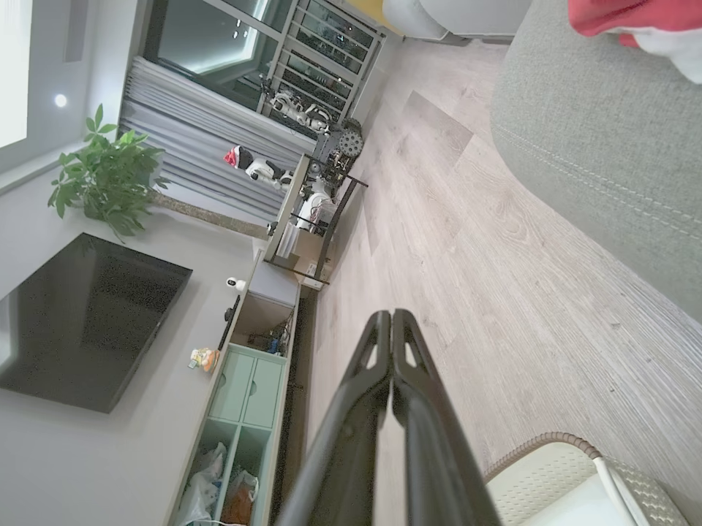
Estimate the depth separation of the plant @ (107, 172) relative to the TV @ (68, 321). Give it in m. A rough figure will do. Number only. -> 0.8
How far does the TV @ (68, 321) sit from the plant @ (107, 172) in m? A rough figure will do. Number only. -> 1.3
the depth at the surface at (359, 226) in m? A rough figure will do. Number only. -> 2.3
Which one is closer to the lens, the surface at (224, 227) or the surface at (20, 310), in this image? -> surface at (20, 310)
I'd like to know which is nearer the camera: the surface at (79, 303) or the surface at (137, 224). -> surface at (79, 303)
